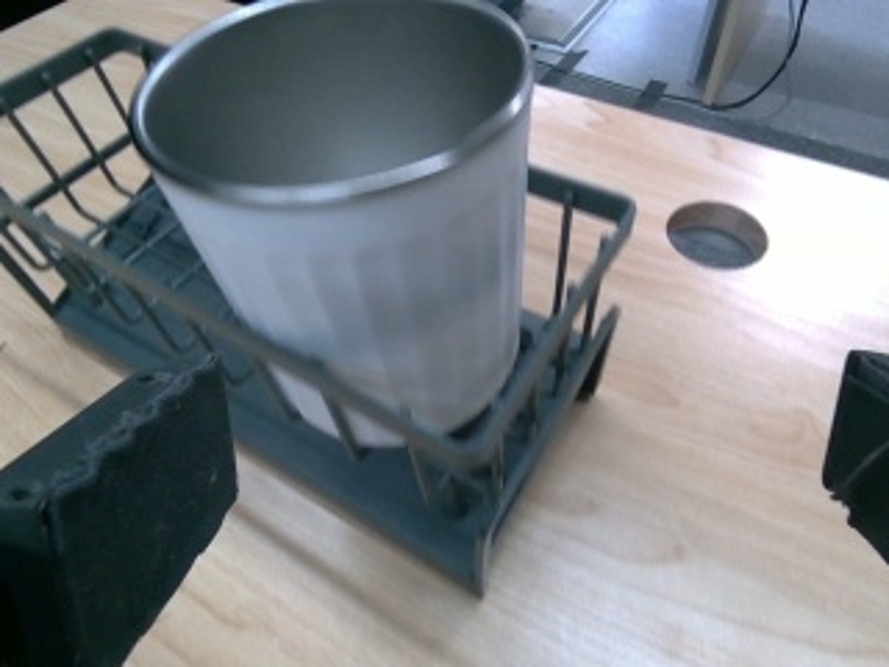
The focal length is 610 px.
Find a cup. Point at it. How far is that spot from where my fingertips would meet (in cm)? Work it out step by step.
Where the fingertips would meet: at (524, 368), depth ~ 11.2 cm
Cup: at (331, 115), depth ~ 17.6 cm
Forward = object depth - fingertip depth = 17.6 - 11.2 = 6.4 cm
Right of the fingertips ~ -5.1 cm
Down from the fingertips ~ -7.0 cm
Total distance = sqrt(forward**2 + right**2 + down**2) = sqrt(6.4**2 + (-5.1)**2 + (-7.0)**2) = 10.8 cm
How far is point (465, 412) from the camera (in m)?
0.175
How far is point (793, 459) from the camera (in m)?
0.229
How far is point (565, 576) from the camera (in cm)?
20.7
